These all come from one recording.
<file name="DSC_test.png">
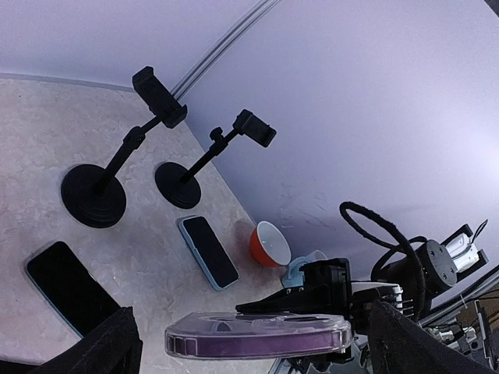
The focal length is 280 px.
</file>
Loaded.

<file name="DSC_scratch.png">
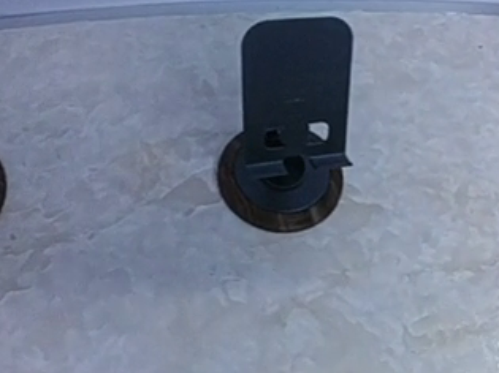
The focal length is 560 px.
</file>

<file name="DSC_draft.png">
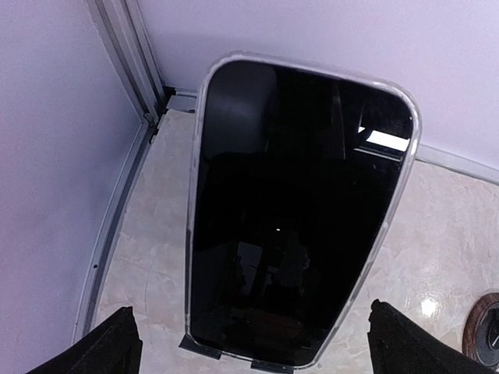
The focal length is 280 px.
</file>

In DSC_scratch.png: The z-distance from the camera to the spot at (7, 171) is 406 mm.
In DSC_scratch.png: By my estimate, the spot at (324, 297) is 373 mm from the camera.
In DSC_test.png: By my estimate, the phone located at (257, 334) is 86 mm from the camera.
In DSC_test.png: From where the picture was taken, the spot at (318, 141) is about 706 mm away.
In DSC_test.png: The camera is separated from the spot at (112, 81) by 612 mm.
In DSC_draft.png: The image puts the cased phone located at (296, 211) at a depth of 98 mm.
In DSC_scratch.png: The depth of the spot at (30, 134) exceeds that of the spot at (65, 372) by 89 mm.
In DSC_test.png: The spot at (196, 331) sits 93 mm from the camera.
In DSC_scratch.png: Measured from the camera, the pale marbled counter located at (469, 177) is 434 mm away.
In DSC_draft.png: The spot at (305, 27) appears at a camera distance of 198 mm.
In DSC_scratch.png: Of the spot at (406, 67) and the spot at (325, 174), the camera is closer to the spot at (325, 174).
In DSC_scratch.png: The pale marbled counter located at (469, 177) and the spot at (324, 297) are 166 mm apart.
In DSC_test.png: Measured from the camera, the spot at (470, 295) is 556 mm away.
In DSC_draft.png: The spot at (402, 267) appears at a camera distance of 221 mm.
